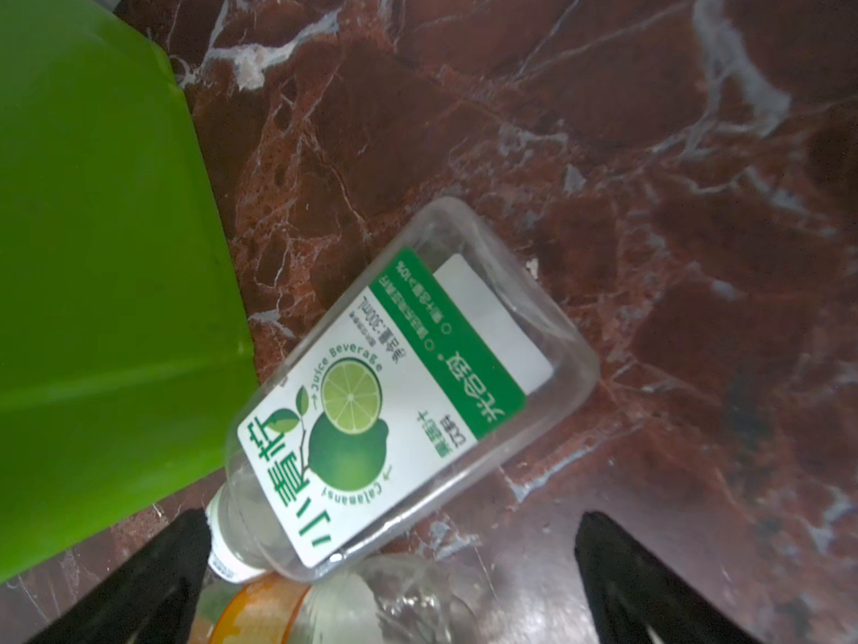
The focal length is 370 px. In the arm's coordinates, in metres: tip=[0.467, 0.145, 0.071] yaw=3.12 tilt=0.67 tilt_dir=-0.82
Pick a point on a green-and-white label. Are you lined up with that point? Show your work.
Green-and-white label: at (399, 389)
Going straight down, the gripper lands at: (411, 499)
Gap right in the picture: about -0.003 m
Gap up in the picture: about 0.030 m
Picture right, in the arm's axes = (cos(yaw), sin(yaw)) = (cos(3.12), sin(3.12)) = (-1.000, 0.022)
Picture up, in the arm's axes = (-sin(yaw), cos(yaw)) = (-0.022, -1.000)
Move = gap right * picture right + gap up * picture up = -0.003 * (-1.000, 0.022) + 0.030 * (-0.022, -1.000) = (0.002, -0.030) m
Target = tip + move = (0.467, 0.145) + (0.002, -0.030) = (0.469, 0.115) m
Distance to move = sqrt(0.002^2 + (-0.030)^2) = 0.030 m
Lined up (within 0.02 m)? 0.030 >= 0.02, so no
